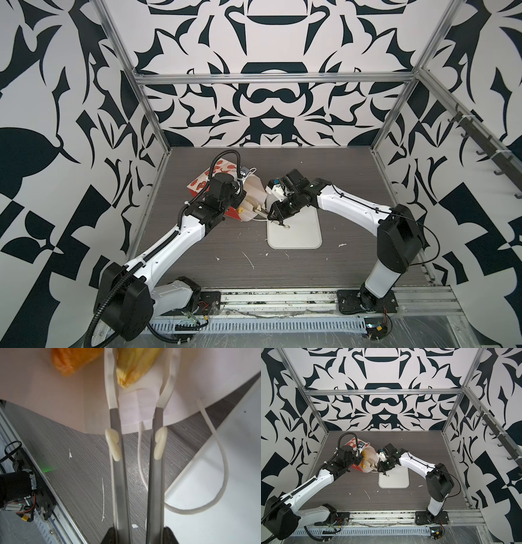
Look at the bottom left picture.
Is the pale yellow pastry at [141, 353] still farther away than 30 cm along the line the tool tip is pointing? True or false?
false
